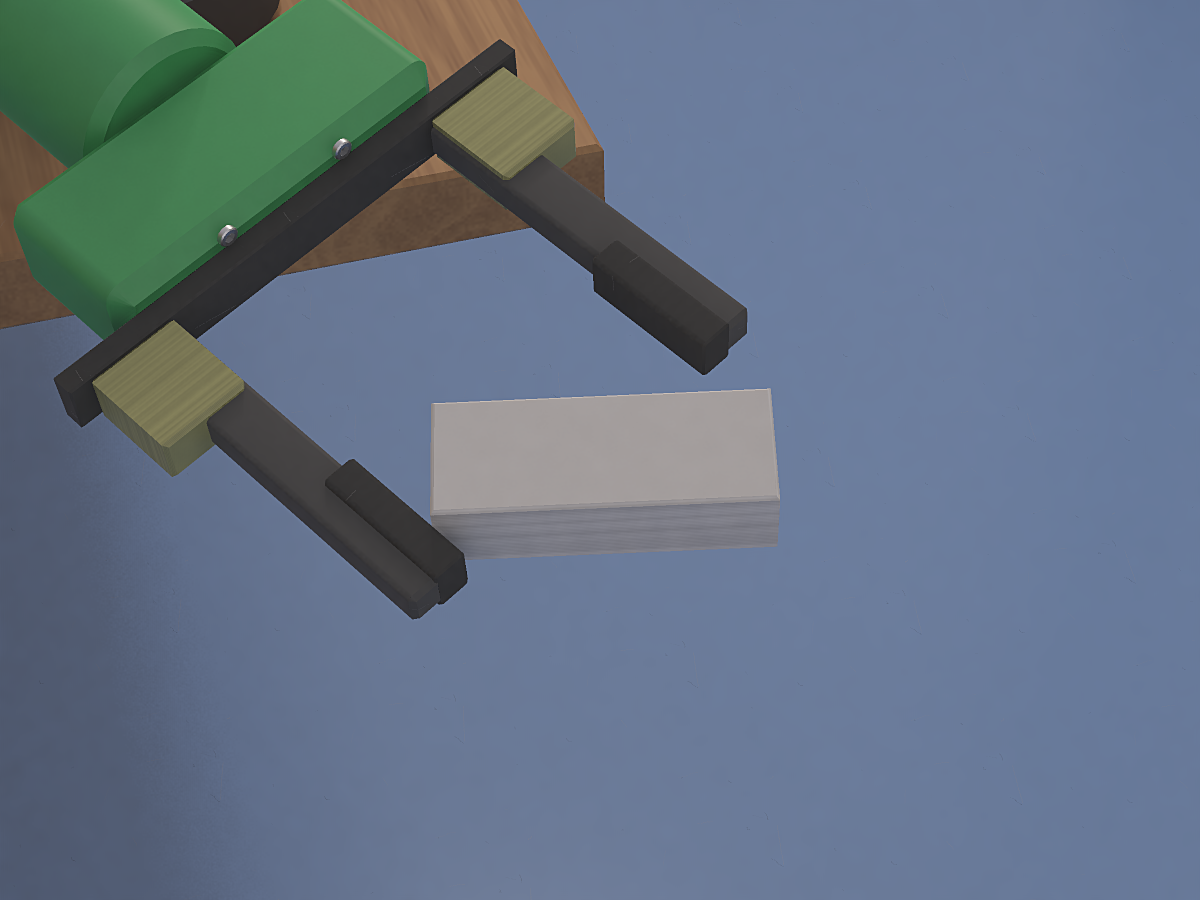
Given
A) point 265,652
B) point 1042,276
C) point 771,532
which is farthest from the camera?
point 1042,276

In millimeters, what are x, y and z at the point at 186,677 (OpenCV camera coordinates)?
(-290, 159, 1668)

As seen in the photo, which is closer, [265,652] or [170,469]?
[170,469]

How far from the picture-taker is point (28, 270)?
791 mm

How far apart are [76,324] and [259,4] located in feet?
3.77

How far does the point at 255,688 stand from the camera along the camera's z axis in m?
1.66

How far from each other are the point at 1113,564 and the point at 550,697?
429 mm

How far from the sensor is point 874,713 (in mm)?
1631

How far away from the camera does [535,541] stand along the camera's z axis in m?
0.50

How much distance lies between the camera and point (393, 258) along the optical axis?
6.722 feet

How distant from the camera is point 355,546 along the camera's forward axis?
488mm

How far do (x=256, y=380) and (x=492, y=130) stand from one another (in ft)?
4.60

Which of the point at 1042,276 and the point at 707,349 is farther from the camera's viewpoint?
the point at 1042,276

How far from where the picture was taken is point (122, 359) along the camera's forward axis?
1.684ft

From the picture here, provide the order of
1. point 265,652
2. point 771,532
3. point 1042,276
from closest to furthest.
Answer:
point 771,532 → point 265,652 → point 1042,276

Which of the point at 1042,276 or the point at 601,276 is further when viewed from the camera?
the point at 1042,276

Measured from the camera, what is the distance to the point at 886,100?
2.23 metres

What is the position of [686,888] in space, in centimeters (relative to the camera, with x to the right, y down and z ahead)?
(5.5, 27.9, 151.7)

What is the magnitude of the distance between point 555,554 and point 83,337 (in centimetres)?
153.3

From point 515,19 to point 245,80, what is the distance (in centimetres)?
36.3

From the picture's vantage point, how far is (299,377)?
1.93m

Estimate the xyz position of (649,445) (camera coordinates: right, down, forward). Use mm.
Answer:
(10, -1, 492)

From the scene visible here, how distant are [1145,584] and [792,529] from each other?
259 mm
